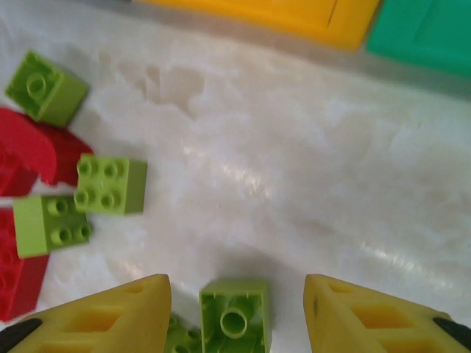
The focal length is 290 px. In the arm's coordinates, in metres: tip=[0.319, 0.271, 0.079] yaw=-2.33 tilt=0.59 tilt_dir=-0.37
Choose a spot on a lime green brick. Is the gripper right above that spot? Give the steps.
Lime green brick: at (234, 323)
Where the gripper would land: (265, 255)
Offset right in the image ≈ -0.014 m
Offset up in the image ≈ -0.031 m
Image right, in the arm's axes = (cos(yaw), sin(yaw)) = (cos(-2.33), sin(-2.33)) = (-0.688, -0.725)
Image up, in the arm's axes = (-sin(yaw), cos(yaw)) = (0.725, -0.688)
Move = offset right × image right + offset up × image up = -0.014 × (-0.688, -0.725) + (-0.031) × (0.725, -0.688) = (-0.013, 0.031) m
Target = tip + move = (0.319, 0.271) + (-0.013, 0.031) = (0.306, 0.302) m
Length of the move = √((-0.013)² + 0.031²) = 0.034 m
Lined up (within 0.02 m)? 0.034 ≥ 0.02, so no
